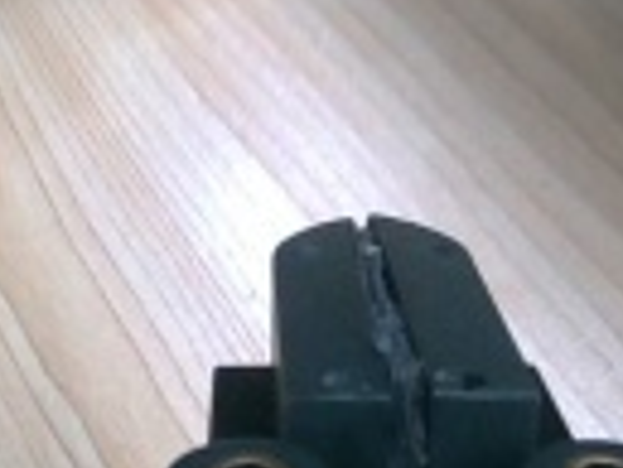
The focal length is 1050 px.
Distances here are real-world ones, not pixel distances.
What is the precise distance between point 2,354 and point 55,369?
0.041 ft

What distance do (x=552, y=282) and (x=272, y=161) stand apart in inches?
2.75

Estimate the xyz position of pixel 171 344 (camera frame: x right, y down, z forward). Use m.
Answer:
(-0.030, 0.024, 0.224)

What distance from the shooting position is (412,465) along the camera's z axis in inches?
3.17

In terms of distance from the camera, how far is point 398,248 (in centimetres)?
10.7

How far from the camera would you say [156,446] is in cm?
21.3

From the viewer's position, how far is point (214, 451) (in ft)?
0.242

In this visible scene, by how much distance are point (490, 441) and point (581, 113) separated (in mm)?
184

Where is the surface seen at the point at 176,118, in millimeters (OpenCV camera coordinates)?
(-33, -28, 256)

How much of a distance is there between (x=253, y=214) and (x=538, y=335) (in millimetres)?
69

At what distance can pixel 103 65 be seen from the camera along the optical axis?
0.871 feet

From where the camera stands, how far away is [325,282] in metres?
0.096

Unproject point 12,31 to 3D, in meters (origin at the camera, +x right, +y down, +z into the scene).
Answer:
(-0.079, -0.053, 0.274)

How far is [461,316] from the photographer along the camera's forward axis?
0.090 m

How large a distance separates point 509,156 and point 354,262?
0.149 meters

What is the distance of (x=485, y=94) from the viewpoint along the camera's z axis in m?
0.254

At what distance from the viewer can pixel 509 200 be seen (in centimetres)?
23.9

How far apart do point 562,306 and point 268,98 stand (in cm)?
8.6
